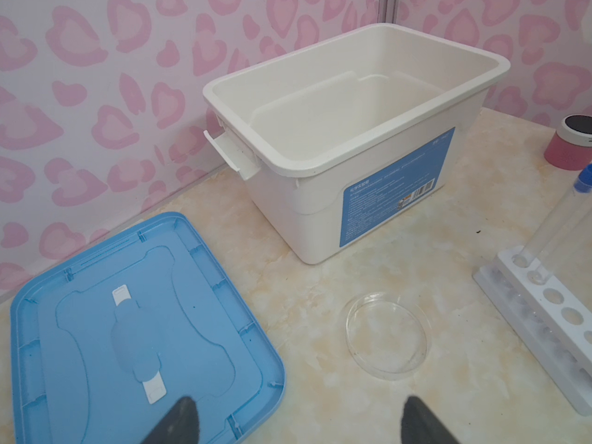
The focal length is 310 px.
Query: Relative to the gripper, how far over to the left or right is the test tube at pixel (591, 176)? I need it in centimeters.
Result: 23.8 to the right
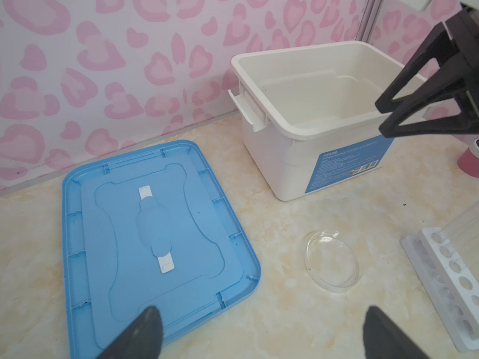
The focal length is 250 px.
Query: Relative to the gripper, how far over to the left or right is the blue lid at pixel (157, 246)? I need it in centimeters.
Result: 15.2 to the left
